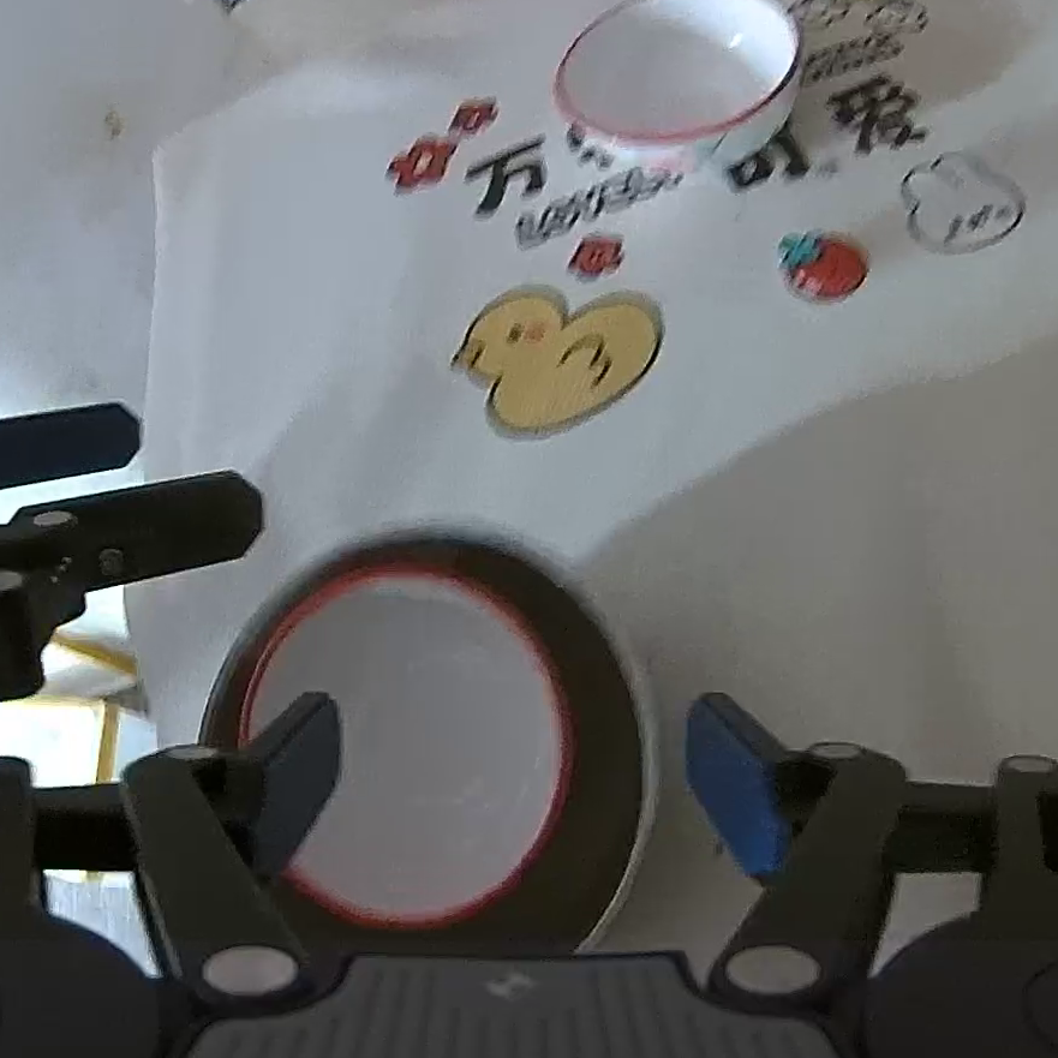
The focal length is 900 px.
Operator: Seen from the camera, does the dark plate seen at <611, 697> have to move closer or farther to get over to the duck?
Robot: Farther
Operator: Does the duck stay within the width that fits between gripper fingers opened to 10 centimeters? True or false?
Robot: True
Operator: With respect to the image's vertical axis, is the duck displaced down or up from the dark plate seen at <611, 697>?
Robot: Up
